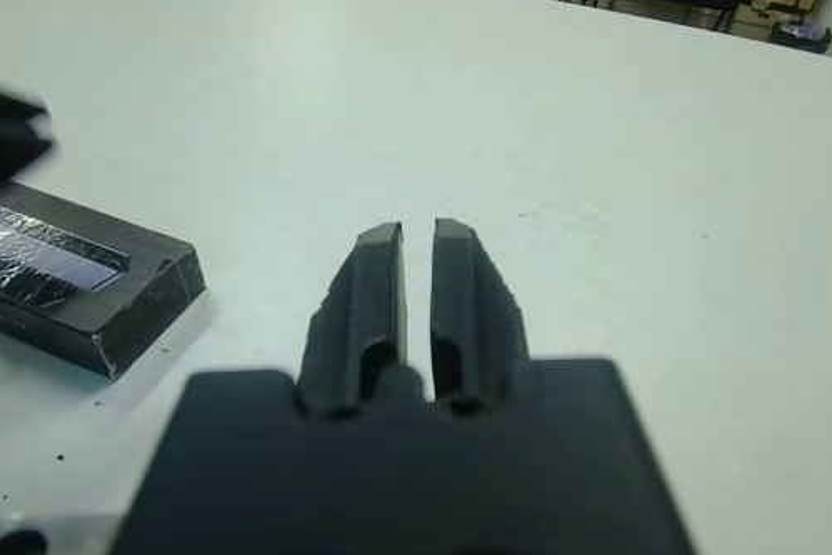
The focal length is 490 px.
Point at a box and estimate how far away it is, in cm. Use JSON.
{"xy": [85, 284], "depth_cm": 19.2}
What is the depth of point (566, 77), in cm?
42.4
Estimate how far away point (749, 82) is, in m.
0.446
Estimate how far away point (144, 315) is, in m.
0.195
